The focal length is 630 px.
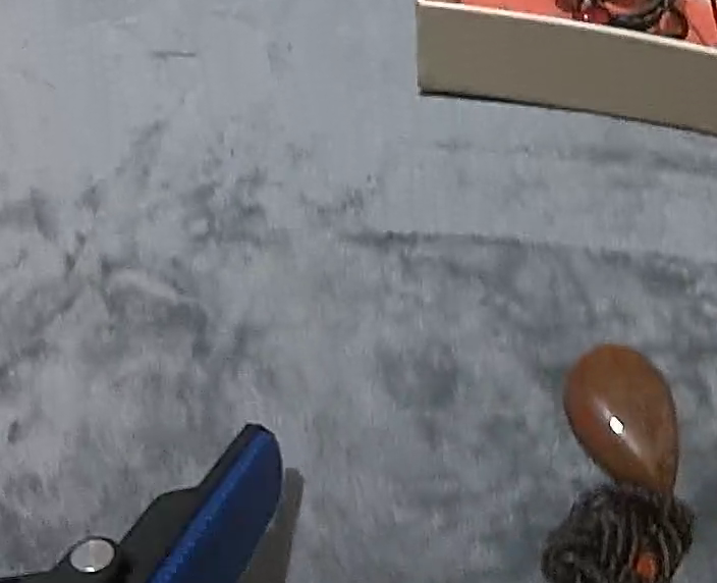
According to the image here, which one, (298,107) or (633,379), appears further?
(298,107)

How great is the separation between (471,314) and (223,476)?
81 mm

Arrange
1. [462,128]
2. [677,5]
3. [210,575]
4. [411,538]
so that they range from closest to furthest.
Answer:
[210,575] < [411,538] < [462,128] < [677,5]

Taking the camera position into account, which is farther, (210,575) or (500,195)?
(500,195)

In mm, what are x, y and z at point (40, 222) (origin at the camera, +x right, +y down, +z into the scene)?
(-113, -21, 199)

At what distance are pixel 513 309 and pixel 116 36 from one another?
0.238 m

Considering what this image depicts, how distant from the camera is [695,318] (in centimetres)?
14.9

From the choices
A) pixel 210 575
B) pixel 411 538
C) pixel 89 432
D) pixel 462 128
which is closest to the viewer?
pixel 210 575

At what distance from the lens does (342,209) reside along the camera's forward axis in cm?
18.8

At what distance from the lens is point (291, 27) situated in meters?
0.263

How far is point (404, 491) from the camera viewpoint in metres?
0.133

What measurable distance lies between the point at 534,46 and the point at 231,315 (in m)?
0.128

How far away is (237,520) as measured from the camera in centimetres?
10.1

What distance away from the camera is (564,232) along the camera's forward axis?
17.3 centimetres

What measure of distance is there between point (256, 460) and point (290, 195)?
101 millimetres

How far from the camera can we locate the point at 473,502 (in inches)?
5.10

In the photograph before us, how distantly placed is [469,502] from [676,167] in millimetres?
132

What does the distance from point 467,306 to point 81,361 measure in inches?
4.25

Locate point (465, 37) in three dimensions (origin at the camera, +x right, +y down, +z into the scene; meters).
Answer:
(0.033, -0.085, 0.196)

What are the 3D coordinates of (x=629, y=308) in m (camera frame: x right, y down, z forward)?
(0.071, 0.005, 0.154)

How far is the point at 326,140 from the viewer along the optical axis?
0.684 ft

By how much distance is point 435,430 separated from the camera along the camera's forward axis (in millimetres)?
142

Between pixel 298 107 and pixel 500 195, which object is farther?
pixel 298 107
